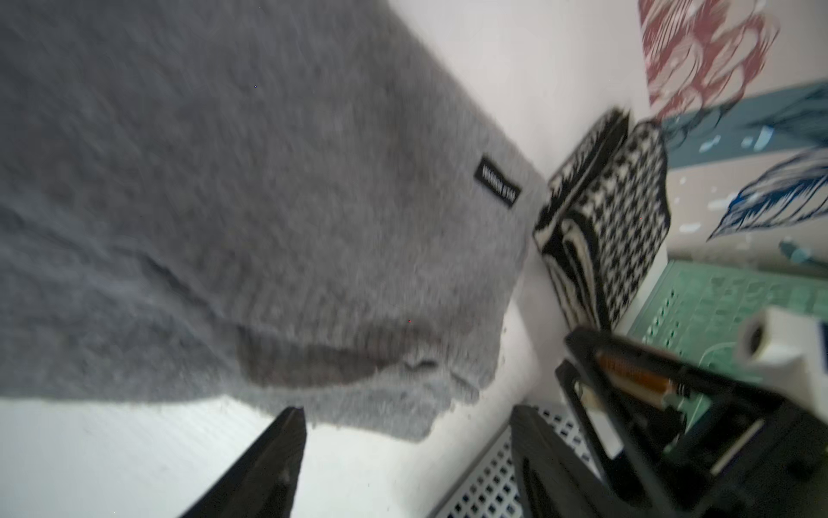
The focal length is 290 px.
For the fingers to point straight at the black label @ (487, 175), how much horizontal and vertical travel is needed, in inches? right by 2.1 inches and up by 1.7 inches
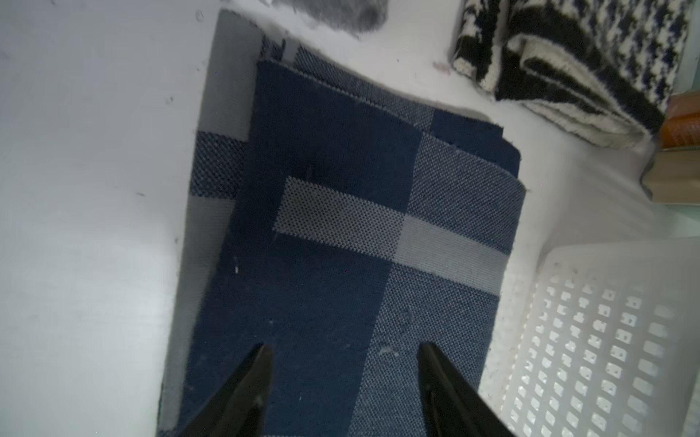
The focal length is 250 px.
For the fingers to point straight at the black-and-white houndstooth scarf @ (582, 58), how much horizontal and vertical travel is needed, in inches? right by 6.1 inches and up by 4.0 inches
